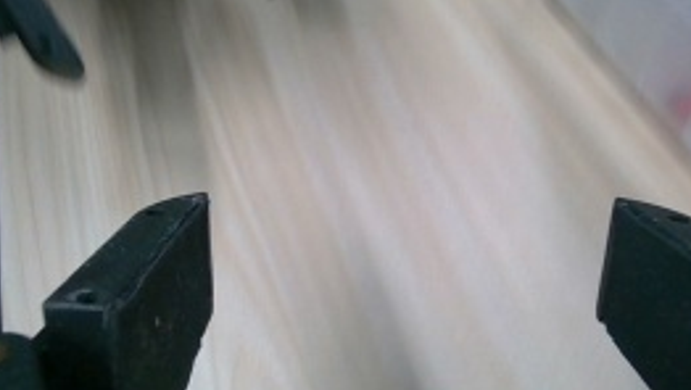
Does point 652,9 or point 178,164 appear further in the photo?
point 178,164

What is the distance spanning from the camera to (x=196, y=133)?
0.22 metres

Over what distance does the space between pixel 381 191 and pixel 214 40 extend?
0.10 meters

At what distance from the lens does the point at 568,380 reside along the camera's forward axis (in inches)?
6.18

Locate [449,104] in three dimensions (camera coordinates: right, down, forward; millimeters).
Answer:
(39, -34, 212)

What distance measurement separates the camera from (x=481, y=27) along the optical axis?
23.1 cm

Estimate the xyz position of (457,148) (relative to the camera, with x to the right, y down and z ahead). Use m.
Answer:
(0.039, -0.016, 0.201)

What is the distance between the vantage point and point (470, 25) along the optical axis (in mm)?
233

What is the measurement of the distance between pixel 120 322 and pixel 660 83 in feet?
0.60

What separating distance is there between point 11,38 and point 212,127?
0.07m

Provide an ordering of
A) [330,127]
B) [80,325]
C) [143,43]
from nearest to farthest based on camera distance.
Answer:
[80,325]
[330,127]
[143,43]

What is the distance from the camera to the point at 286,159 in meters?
0.20

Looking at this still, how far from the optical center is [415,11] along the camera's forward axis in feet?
0.79

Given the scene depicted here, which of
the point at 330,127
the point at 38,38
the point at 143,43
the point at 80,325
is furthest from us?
the point at 143,43

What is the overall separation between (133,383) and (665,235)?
0.07 metres

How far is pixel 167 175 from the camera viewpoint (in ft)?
0.68

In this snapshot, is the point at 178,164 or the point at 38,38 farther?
the point at 178,164

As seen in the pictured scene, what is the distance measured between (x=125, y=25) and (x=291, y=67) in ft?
0.27

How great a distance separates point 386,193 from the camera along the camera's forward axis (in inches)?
7.64

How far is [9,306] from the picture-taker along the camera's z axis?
0.603 ft

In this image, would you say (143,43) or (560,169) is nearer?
(560,169)

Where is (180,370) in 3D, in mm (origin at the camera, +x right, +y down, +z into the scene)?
(-24, 26, 84)

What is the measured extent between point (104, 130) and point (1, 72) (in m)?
0.06
